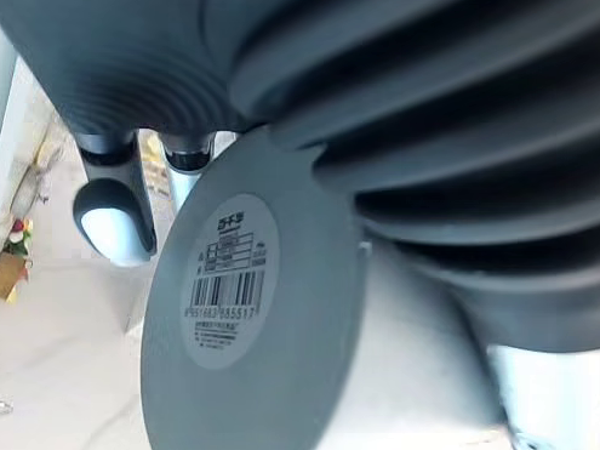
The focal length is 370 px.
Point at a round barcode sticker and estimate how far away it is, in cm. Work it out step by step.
Position in the image: (228, 288)
Opposite edges: (205, 367), (254, 195)
Size in pixels = sqrt((254 - 205)**2 + (367 - 195)**2) = 179 px
Actual size ~ 4.3 cm
Distance = focal length * actual size / size in pixels = 370 * 4.3 / 179 = 8.9 cm
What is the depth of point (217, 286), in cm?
9.3
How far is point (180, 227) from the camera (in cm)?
11.6
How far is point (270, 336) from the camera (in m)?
0.077
